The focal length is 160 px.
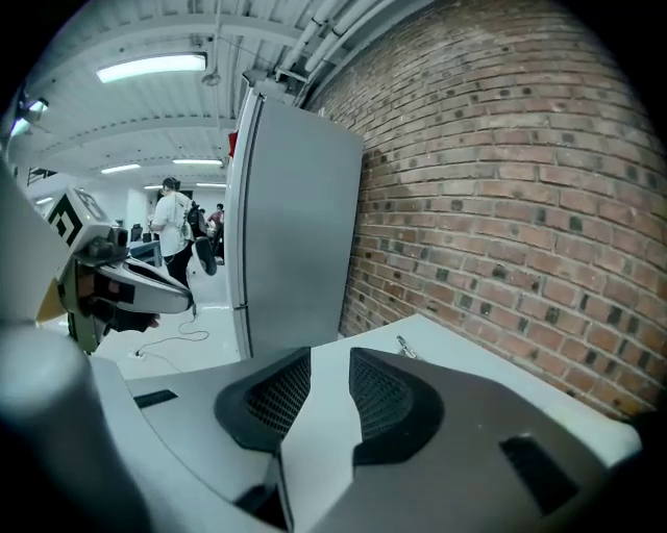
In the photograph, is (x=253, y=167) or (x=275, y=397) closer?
(x=275, y=397)

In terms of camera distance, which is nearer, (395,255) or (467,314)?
(467,314)

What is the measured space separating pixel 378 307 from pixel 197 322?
6.372 ft

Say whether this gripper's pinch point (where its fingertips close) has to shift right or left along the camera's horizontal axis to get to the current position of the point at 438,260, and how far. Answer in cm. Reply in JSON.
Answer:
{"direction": "right", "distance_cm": 31.4}

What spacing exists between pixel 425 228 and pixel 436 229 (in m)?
0.035

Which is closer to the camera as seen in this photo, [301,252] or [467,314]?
[467,314]

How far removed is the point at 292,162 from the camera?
1.552 feet

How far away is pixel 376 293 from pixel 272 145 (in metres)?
0.685

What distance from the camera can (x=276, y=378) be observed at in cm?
6.6

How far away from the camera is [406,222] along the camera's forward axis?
503 millimetres

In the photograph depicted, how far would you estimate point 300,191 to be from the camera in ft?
1.712

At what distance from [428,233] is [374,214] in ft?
0.827

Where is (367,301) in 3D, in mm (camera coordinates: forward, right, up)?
(697, 139, -143)

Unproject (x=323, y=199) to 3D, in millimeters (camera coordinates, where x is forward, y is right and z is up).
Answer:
(579, -52, 279)

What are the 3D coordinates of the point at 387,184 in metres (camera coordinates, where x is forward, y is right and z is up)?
(0.549, 0.197, 0.335)

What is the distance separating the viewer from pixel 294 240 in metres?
0.568

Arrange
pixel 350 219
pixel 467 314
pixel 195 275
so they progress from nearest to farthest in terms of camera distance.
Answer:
pixel 467 314, pixel 350 219, pixel 195 275

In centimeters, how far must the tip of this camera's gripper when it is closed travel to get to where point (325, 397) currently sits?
18.9

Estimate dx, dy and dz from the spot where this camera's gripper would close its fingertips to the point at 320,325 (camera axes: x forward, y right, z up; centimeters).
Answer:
(65.3, -7.6, -22.6)

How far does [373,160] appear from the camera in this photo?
23.15 inches

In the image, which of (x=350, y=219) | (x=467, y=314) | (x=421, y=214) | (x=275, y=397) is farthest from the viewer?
(x=350, y=219)

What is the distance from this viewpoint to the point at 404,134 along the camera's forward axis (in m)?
0.446

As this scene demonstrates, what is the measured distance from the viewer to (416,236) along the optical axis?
479mm

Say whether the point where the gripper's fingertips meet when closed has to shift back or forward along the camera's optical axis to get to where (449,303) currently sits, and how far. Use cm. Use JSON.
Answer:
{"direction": "forward", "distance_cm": 29.6}

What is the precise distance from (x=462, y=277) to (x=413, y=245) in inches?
7.34

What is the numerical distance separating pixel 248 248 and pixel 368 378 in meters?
0.531

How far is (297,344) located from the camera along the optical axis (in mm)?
713
